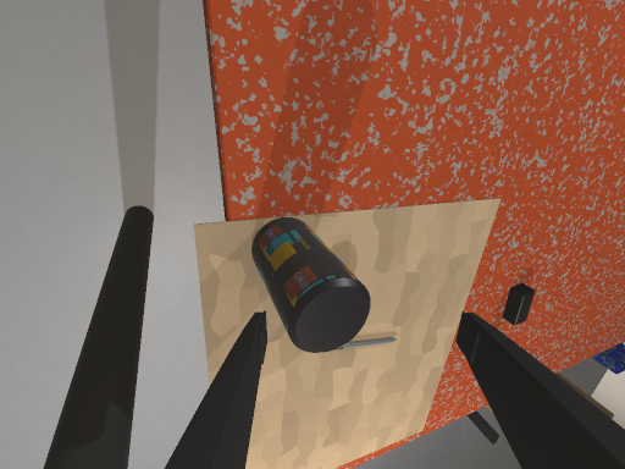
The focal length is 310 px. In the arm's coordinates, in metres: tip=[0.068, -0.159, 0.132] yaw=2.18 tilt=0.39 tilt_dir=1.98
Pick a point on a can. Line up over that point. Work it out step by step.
Can: at (309, 286)
Spot straight below the gripper: (266, 203)
Error right in the image: about -0.002 m
Error up in the image: about -0.020 m
Image right, in the arm's axes = (cos(yaw), sin(yaw)) = (cos(2.18), sin(2.18)) = (-0.572, 0.820)
Image up, in the arm's axes = (-sin(yaw), cos(yaw)) = (-0.820, -0.572)
Move = error right * image right + error up * image up = -0.002 * (-0.572, 0.820) + (-0.020) * (-0.820, -0.572) = (0.018, 0.010) m
Target = tip + move = (0.068, -0.159) + (0.018, 0.010) = (0.086, -0.149) m
Length of the move = sqrt(0.018^2 + 0.010^2) = 0.021 m
Lined up before moving (within 0.02 m)? 0.021 >= 0.02, so no
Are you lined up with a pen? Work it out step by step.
Pen: at (369, 342)
Spot straight below the gripper: (266, 203)
Error right in the image: about 0.132 m
Error up in the image: about -0.223 m
Image right, in the arm's axes = (cos(yaw), sin(yaw)) = (cos(2.18), sin(2.18)) = (-0.572, 0.820)
Image up, in the arm's axes = (-sin(yaw), cos(yaw)) = (-0.820, -0.572)
Move = error right * image right + error up * image up = 0.132 * (-0.572, 0.820) + (-0.223) * (-0.820, -0.572) = (0.107, 0.236) m
Target = tip + move = (0.068, -0.159) + (0.107, 0.236) = (0.175, 0.077) m
Length of the move = sqrt(0.107^2 + 0.236^2) = 0.259 m
Lined up (within 0.02 m)? 0.259 >= 0.02, so no
